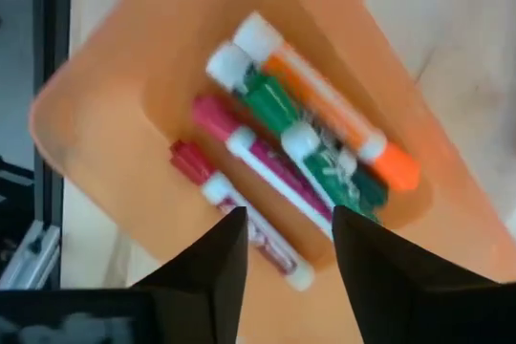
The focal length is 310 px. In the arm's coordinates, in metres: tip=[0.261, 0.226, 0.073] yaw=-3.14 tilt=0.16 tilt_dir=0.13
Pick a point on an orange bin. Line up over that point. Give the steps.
Orange bin: at (106, 105)
Going straight down, the gripper lands at: (303, 177)
Gap right in the picture: about -0.117 m
Gap up in the picture: about 0.025 m
Picture right, in the arm's axes = (cos(yaw), sin(yaw)) = (cos(-3.14), sin(-3.14)) = (-1.000, -0.002)
Picture up, in the arm's axes = (-sin(yaw), cos(yaw)) = (0.002, -1.000)
Move = gap right * picture right + gap up * picture up = -0.117 * (-1.000, -0.002) + 0.025 * (0.002, -1.000) = (0.117, -0.025) m
Target = tip + move = (0.261, 0.226) + (0.117, -0.025) = (0.378, 0.201) m
Length of the move = sqrt(0.117^2 + (-0.025)^2) = 0.120 m
Lined up before the move (within 0.02 m)? 0.120 >= 0.02, so no
